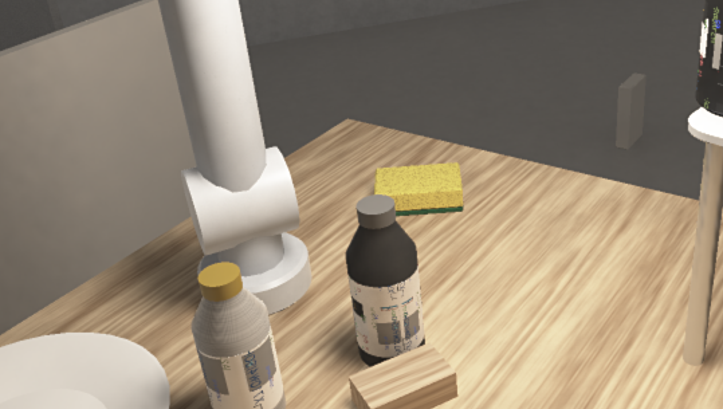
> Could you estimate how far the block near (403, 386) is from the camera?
Approximately 24.9 inches.
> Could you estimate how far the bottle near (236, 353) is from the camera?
Approximately 23.8 inches.
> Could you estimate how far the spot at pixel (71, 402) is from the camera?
Approximately 27.3 inches.
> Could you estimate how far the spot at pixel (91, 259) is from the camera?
Approximately 50.7 inches.
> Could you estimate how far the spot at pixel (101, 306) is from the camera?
Approximately 32.0 inches.
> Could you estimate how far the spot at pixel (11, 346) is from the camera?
Approximately 29.0 inches.
